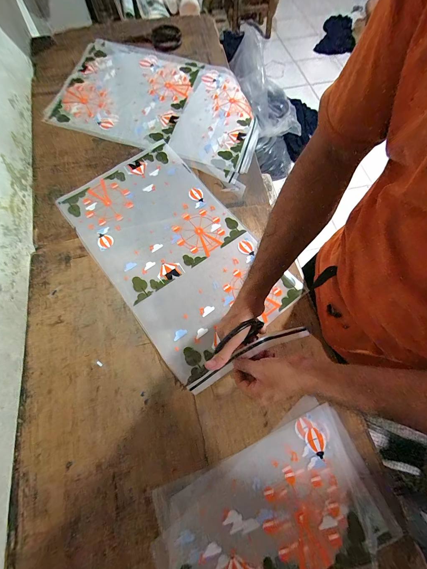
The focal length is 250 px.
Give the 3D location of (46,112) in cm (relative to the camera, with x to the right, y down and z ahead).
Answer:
(-49.5, -50.8, 75.0)

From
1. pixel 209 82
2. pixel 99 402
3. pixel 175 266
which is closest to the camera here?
pixel 99 402

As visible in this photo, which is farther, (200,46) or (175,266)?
(200,46)

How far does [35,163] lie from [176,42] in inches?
23.79

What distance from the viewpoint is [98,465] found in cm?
41.3

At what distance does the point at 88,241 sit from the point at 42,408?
370 mm

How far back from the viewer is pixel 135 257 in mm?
592

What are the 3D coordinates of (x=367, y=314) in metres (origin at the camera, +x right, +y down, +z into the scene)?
(0.209, 0.041, 0.331)

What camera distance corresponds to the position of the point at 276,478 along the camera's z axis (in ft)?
1.33

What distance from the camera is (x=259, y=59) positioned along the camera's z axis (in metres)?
1.41

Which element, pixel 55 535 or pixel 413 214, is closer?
pixel 413 214

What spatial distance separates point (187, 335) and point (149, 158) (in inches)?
20.04

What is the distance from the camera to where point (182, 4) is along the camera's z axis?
967mm

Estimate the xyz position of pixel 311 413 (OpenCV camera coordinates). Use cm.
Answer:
(18.0, 23.9, 44.4)

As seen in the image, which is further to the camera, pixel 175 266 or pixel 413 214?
pixel 175 266

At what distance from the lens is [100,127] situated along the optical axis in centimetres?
72.6

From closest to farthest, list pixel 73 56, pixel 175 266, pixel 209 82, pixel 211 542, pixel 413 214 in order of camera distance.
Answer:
pixel 413 214, pixel 211 542, pixel 175 266, pixel 209 82, pixel 73 56

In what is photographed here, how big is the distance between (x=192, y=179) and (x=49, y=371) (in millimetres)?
566

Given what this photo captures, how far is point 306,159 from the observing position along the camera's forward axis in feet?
1.10

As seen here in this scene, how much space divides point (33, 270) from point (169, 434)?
0.48 m

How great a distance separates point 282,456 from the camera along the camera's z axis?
1.378ft

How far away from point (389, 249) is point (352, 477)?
393 millimetres

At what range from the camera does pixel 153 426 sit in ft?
1.45
